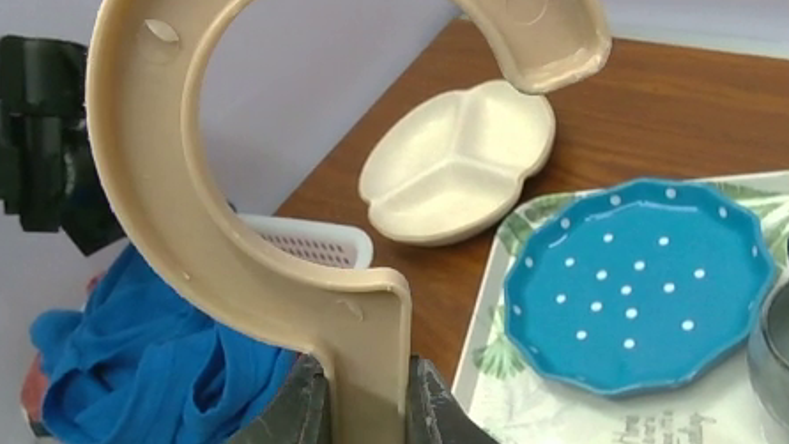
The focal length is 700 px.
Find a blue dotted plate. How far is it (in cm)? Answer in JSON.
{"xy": [648, 278], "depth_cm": 52.8}
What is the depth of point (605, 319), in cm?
52.5
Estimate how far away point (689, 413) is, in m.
0.46
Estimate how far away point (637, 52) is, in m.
0.70
